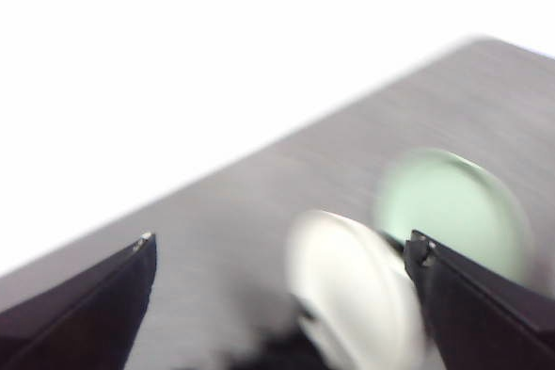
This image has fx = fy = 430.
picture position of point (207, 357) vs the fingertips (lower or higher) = Lower.
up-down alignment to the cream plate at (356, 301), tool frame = 27 centimetres down.
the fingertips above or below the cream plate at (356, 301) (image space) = Above.
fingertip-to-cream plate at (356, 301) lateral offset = 9 centimetres right.
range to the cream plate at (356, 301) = 52 centimetres.
